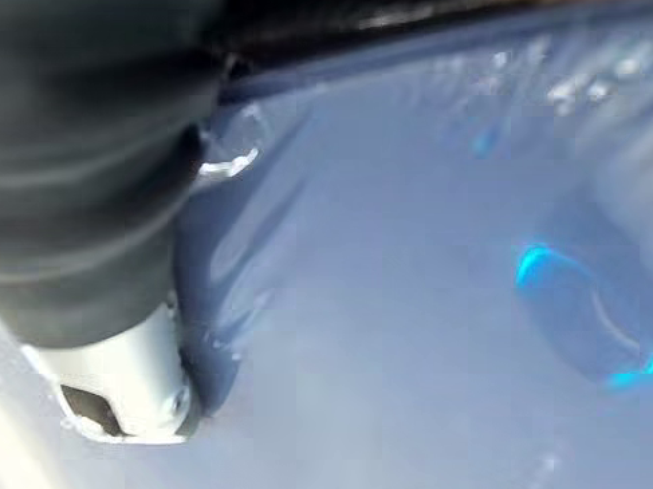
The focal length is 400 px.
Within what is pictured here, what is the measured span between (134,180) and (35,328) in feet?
0.163

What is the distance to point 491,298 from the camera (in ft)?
0.324

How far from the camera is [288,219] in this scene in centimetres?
13.0

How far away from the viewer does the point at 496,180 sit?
9.0cm

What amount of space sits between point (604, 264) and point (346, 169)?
57 mm

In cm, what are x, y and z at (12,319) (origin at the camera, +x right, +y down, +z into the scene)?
(-7.6, 1.8, 9.0)

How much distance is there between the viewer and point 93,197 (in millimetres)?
74

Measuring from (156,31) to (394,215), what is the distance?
0.062 m

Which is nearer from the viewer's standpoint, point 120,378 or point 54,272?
point 54,272

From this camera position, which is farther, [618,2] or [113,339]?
[113,339]

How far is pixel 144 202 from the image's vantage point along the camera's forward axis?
0.269 feet

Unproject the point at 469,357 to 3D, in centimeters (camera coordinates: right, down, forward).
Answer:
(3.6, 2.9, 10.5)

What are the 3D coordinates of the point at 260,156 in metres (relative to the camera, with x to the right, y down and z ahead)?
(-0.017, -0.023, 0.106)

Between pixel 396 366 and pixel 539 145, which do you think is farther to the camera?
pixel 396 366

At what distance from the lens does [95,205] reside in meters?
0.075

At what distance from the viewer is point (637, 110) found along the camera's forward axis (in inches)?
3.15

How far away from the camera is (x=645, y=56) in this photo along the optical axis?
7.5 centimetres

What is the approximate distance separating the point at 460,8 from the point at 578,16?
2.0 cm

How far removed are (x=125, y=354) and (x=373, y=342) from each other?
7.0cm

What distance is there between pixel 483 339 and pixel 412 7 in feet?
0.240

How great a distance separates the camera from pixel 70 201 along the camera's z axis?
0.072 meters
